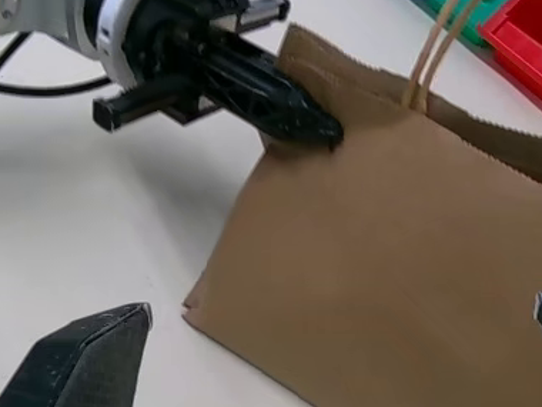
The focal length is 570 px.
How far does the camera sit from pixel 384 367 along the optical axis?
9.39 inches

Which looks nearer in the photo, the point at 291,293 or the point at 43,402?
the point at 43,402

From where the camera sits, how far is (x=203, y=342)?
282 millimetres

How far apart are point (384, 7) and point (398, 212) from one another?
471 mm

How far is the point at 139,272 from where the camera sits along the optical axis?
0.305 metres

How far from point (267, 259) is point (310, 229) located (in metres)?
0.027

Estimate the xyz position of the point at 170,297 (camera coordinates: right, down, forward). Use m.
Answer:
(-0.053, 0.050, 0.297)

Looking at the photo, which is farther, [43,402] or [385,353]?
[385,353]

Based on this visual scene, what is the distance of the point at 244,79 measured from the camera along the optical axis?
0.242m

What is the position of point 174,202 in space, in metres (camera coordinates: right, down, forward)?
(-0.058, 0.000, 0.343)

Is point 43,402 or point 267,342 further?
point 267,342

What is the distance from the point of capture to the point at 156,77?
252mm

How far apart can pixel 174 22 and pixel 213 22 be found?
1.7 centimetres

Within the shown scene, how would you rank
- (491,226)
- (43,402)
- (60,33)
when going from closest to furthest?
1. (43,402)
2. (491,226)
3. (60,33)

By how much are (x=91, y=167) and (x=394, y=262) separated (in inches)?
8.17

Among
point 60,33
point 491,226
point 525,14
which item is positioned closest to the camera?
point 491,226

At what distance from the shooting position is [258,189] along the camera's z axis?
0.844ft

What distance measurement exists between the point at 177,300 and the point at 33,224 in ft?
0.306

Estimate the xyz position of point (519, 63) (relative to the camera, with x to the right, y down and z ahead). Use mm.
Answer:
(238, -133, 541)

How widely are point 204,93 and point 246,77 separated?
23 mm

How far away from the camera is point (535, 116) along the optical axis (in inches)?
21.25

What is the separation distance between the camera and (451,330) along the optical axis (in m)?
0.218

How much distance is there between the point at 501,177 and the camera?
20.1cm
